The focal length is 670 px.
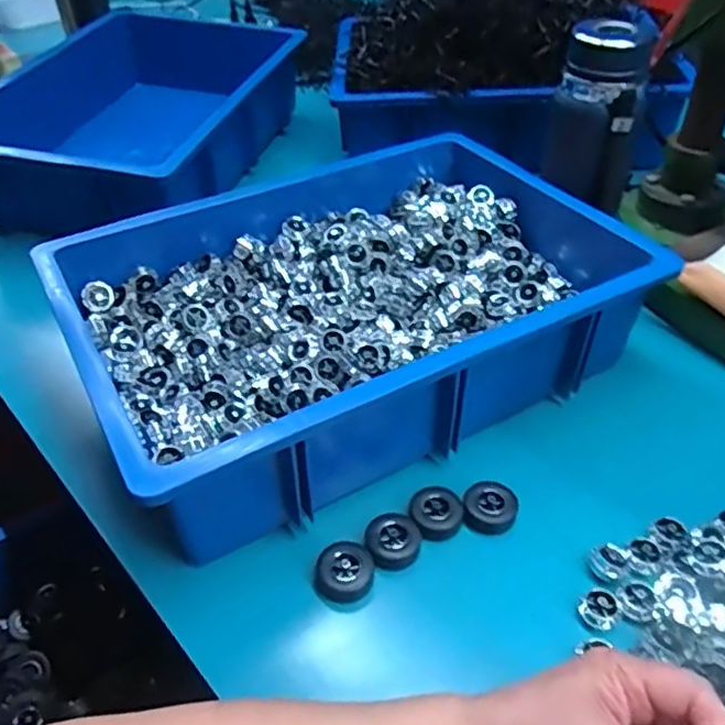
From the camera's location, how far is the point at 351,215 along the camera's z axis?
2.229 ft

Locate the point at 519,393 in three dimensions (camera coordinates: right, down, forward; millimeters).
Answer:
(131, 26, 552)

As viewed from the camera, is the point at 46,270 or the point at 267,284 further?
the point at 267,284

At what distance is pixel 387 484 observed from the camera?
514mm

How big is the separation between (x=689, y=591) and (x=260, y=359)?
35.4 cm

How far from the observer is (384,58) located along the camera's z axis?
900 millimetres

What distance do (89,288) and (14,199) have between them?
0.320m

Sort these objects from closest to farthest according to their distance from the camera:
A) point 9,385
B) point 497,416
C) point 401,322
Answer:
point 497,416, point 401,322, point 9,385

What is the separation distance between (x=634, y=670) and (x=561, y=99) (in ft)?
1.677

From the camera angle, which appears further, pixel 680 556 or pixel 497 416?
pixel 497 416

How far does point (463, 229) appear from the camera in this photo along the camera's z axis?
2.219 ft

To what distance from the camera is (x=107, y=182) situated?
2.477 ft

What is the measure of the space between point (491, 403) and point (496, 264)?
17.3cm

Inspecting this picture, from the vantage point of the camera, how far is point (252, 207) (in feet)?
2.186

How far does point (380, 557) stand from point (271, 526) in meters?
0.080

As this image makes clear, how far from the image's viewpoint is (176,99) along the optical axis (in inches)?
46.31

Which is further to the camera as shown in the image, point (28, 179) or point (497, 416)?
point (28, 179)

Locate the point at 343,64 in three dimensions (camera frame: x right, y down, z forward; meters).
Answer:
(-0.026, -0.418, 0.936)

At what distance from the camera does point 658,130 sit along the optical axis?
83.1 cm

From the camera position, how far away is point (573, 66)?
61.5cm

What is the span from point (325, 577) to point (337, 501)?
70mm

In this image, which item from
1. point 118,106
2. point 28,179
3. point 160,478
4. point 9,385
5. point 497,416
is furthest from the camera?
point 118,106

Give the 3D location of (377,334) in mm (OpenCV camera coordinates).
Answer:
(14, -25, 597)
